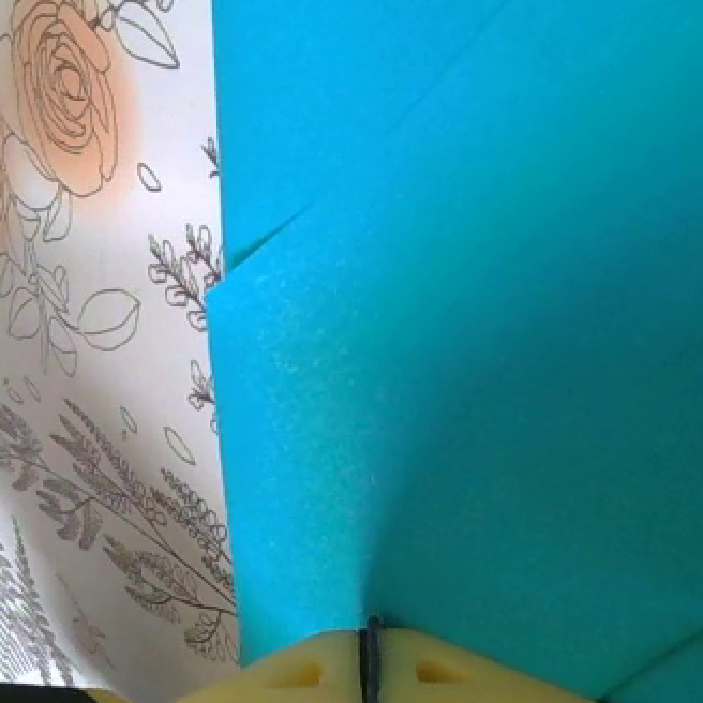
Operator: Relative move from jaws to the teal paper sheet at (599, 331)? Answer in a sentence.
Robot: Relative to the gripper's fingertips, the teal paper sheet at (599, 331) is positioned 1.6cm right, 4.8cm up and 1.4cm back.
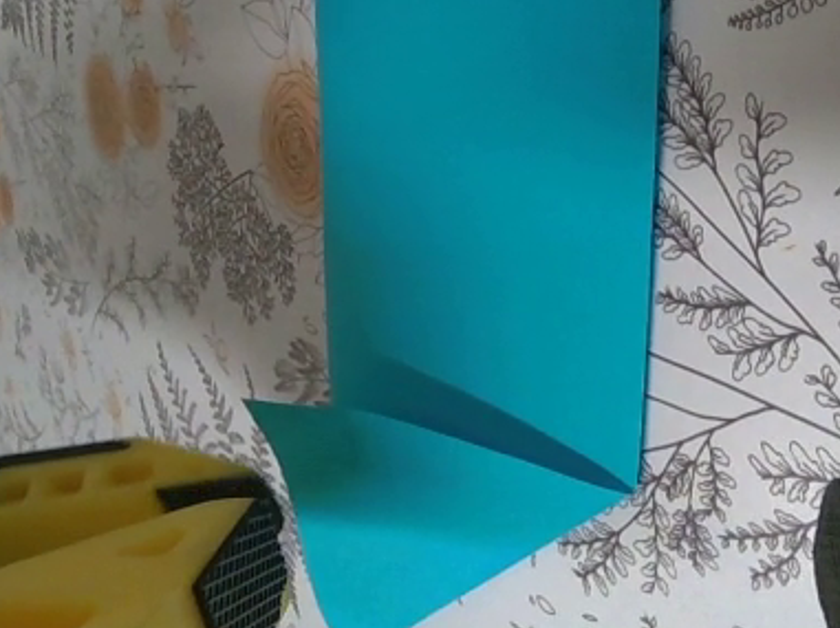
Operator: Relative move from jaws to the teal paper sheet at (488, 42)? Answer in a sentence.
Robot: Relative to the gripper's fingertips, the teal paper sheet is positioned 1.1cm left, 3.1cm up and 9.0cm forward.
